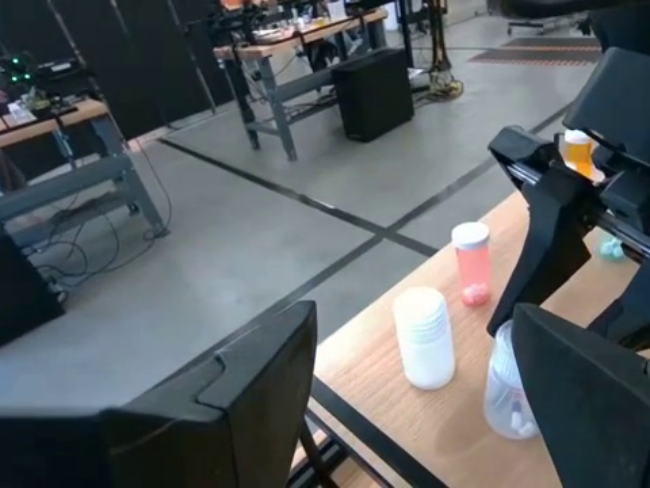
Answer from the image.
is the gripper right of the pink bottle
Yes or no? -> no
would 9 centimetres of forward travel leave the gripper short of the pink bottle
Yes or no? -> yes
